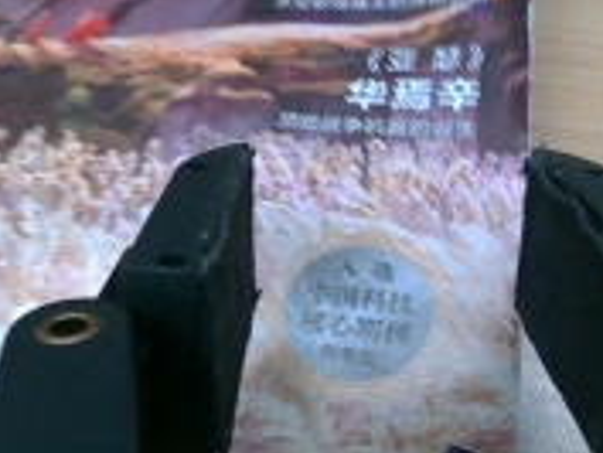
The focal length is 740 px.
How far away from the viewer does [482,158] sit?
0.428 ft

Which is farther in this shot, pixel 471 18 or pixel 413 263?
pixel 471 18

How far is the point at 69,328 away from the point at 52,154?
83 millimetres

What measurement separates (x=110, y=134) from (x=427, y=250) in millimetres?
67

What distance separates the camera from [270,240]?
0.131 m

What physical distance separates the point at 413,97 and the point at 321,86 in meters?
0.019

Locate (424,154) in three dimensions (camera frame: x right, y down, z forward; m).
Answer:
(0.022, -0.013, 0.134)

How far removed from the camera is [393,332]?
0.118 metres

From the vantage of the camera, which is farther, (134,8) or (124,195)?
(134,8)

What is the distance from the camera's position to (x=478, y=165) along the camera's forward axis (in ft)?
0.426

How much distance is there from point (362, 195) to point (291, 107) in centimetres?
2.6

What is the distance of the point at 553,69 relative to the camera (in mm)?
162

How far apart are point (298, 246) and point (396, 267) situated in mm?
18

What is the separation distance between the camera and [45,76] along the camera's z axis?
158mm

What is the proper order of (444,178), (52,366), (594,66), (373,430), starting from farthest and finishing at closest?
1. (594,66)
2. (444,178)
3. (373,430)
4. (52,366)

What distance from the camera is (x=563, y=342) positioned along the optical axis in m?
0.085

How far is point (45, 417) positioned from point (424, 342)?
6.9 cm

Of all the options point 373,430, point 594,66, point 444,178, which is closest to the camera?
point 373,430

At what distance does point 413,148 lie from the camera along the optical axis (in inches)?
5.34

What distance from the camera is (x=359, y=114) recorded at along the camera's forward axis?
143mm

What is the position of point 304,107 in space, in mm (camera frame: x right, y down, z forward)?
(1, -24, 146)

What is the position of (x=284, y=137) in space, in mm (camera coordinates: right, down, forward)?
(-3, -17, 143)

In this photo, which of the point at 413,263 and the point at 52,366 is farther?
the point at 413,263
